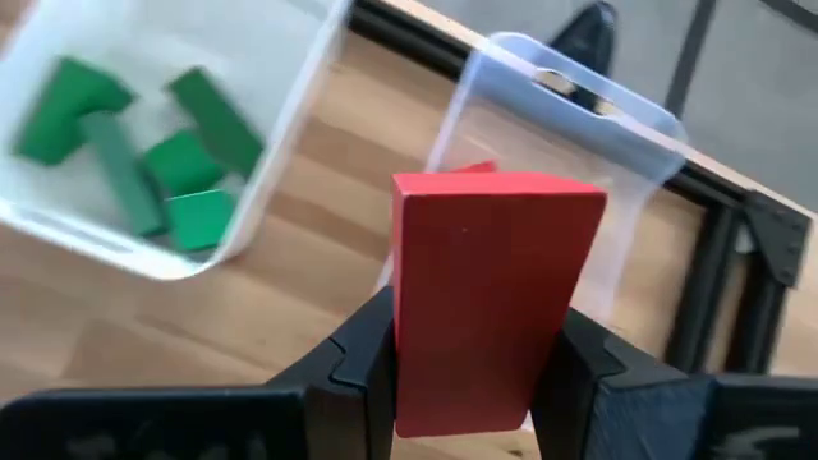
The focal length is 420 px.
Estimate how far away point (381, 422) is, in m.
0.079
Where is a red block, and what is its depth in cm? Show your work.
Pixel: (492, 297)
Opposite edges: (394, 299), (569, 301)
Span in the image = sqrt((569 - 394)^2 + (301 - 299)^2) = 175 px
Actual span: about 3.1 cm
Depth = focal length * actual span / span in the image = 420 * 3.1 / 175 = 7.4 cm
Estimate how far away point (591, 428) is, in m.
0.063
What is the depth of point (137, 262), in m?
0.186
